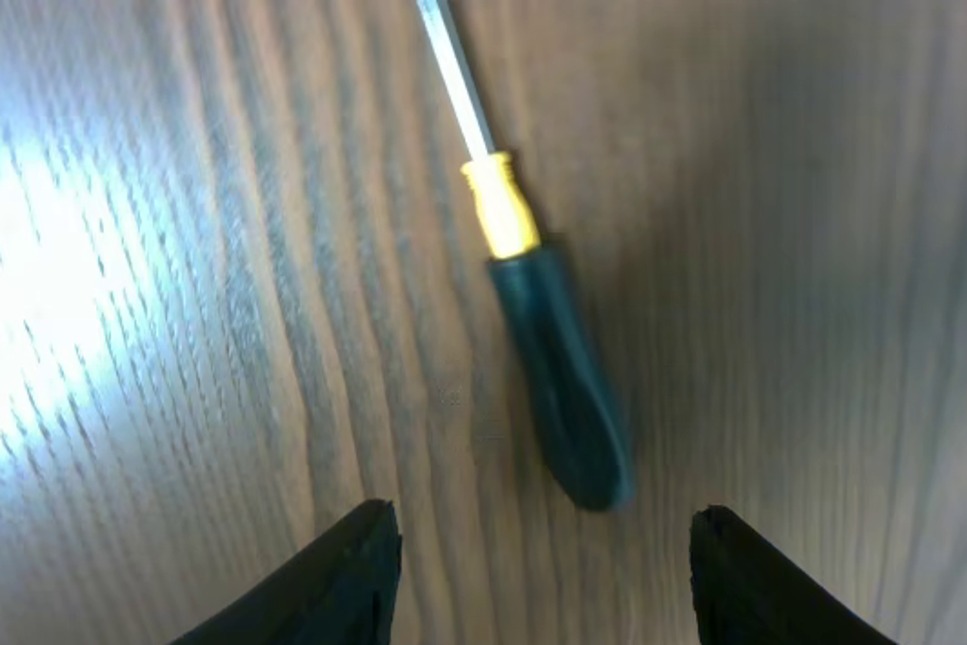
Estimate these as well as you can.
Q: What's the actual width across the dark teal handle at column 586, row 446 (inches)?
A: 0.8 in
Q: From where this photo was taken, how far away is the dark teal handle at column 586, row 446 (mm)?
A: 177 mm
